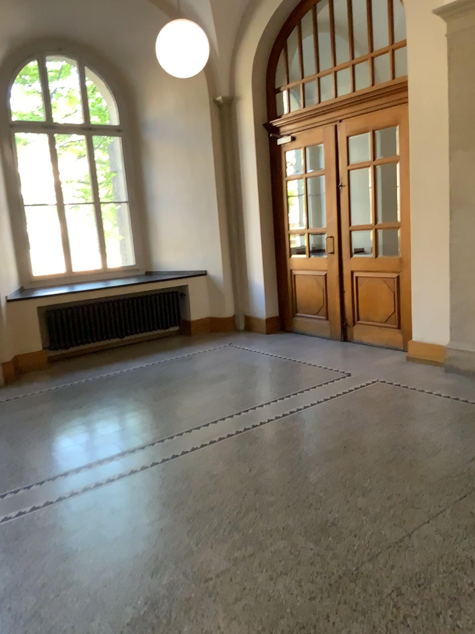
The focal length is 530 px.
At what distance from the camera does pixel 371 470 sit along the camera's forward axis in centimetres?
325

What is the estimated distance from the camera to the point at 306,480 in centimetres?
319

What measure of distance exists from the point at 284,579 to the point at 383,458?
1320mm

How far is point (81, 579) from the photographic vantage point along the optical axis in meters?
2.43

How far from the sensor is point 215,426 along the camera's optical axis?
419cm

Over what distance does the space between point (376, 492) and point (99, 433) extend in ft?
7.27

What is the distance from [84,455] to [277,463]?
1392mm

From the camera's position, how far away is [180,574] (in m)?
2.42

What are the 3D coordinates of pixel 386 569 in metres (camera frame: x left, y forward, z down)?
(-0.67, 2.34, 1.15)

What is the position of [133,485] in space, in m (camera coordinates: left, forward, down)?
(0.64, 3.29, 1.10)

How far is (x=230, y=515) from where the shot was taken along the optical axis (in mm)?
2881

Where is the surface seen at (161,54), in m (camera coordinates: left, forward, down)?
(0.68, 4.75, -2.30)

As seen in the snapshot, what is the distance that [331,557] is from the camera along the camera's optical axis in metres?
2.45

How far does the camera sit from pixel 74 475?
347 cm

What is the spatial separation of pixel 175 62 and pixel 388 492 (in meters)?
3.97

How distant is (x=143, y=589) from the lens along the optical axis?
2.34 m
